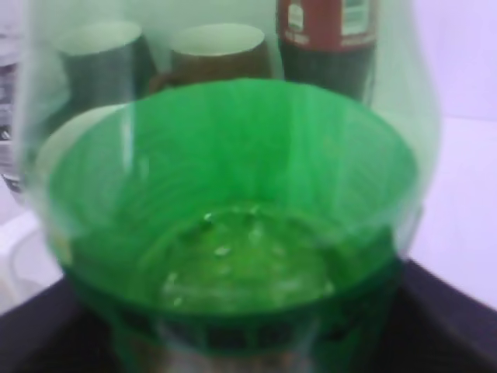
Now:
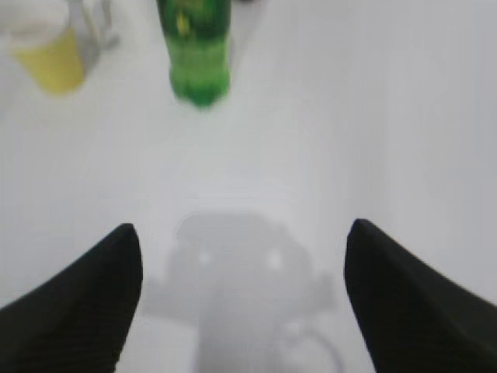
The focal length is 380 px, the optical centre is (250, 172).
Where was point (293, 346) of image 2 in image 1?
out of view
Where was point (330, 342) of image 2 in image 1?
out of view
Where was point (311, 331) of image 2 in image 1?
out of view
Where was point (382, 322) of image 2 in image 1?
on the gripper
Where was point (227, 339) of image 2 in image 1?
out of view
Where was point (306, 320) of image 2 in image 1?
out of view
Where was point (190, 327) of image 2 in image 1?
out of view
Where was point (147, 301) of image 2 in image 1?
out of view
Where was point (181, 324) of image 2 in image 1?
out of view
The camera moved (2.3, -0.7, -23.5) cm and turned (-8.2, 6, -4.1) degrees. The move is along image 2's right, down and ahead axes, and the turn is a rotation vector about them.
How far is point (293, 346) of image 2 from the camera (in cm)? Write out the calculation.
In image 1: out of view, so can't triangulate
Depth: about 30.9 cm
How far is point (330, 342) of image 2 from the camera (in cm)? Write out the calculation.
In image 1: out of view, so can't triangulate
Depth: about 31.3 cm
